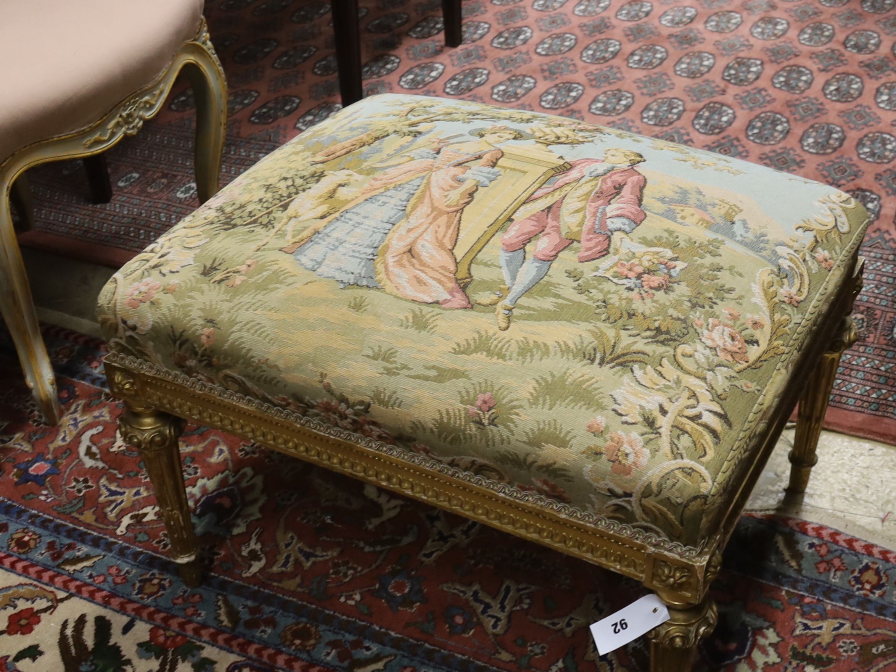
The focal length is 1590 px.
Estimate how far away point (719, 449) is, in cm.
141.4
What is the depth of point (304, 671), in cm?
170.6
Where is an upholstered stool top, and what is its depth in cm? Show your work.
Pixel: (500, 298)
Edge pixels: (121, 272), (817, 324)
Span in pixels = √((817 - 121)² + (324 - 272)²) = 698 px
Real span ≈ 67.4 cm
Depth = focal length × real span / span in pixels = 1590 × 67.4 / 698 = 153.5 cm
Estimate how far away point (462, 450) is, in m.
1.462
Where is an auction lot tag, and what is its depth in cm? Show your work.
Pixel: (629, 622)
Edge pixels: (595, 642), (664, 604)
Span in pixels = √((664 - 595)² + (642 - 604)²) = 79 px
Real span ≈ 7.3 cm
Depth = focal length × real span / span in pixels = 1590 × 7.3 / 79 = 146.9 cm
